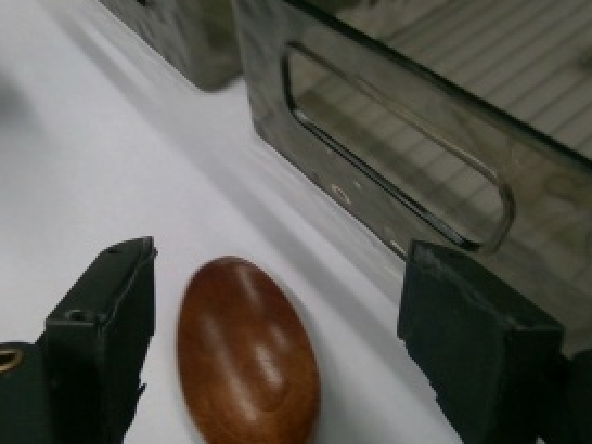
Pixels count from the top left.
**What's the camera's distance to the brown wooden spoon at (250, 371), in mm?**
135 mm

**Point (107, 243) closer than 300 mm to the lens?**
yes

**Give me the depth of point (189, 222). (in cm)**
18.7 cm

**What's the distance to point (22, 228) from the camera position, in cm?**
19.1 cm

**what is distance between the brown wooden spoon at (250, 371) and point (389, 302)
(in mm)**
54 mm

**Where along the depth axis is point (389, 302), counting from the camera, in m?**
0.162 m

